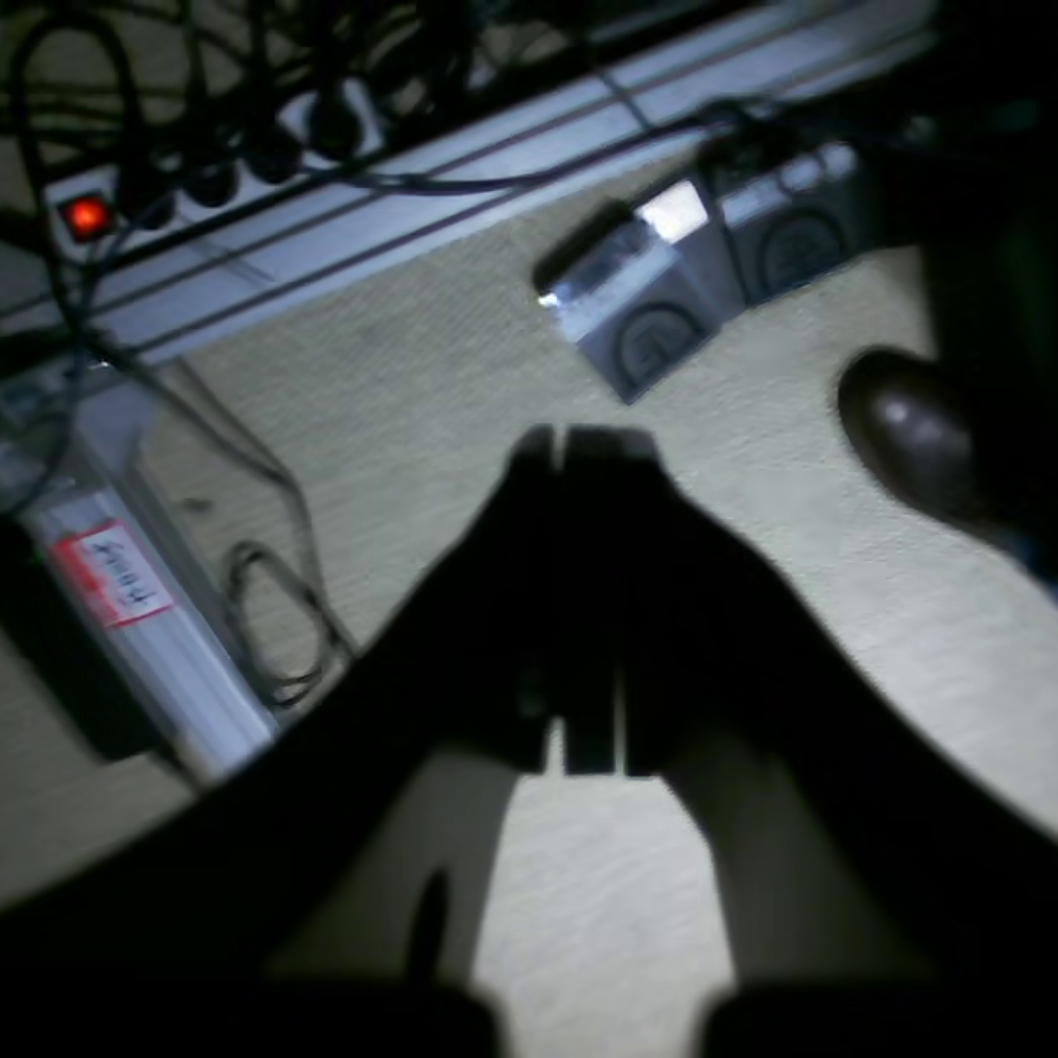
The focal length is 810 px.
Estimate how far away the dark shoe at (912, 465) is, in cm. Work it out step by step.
True size ≈ 7.8 cm
Endpoints: (878, 481), (973, 440)
Size in the image = √((973 − 878)² + (481 − 440)²) = 103 px
Depth = focal length × true size / size in the image = 810 × 7.8 / 103 = 61.3 cm
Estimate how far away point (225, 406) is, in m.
0.614
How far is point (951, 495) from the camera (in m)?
0.647
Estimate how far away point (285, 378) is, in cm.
61.2
